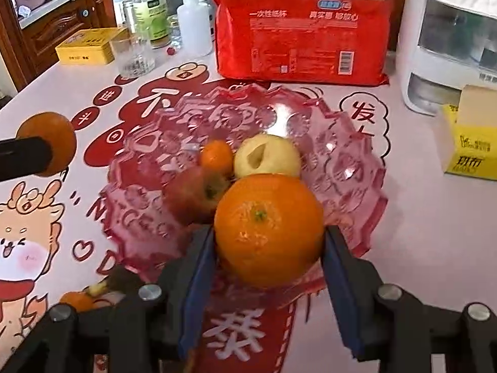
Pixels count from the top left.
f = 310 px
Query: Before I do anything, I need to know how wide the bigger orange at (268, 220) is. (in millimetres) Roughly is fine.
Result: 40 mm
Query: Quick one: depth of the white appliance at (491, 14) (millimetres)? Roughly is fine.
Result: 278 mm
Query: Which of the small orange at (215, 156) and the bigger orange at (268, 220) is at the greater distance from the camera?
Result: The small orange
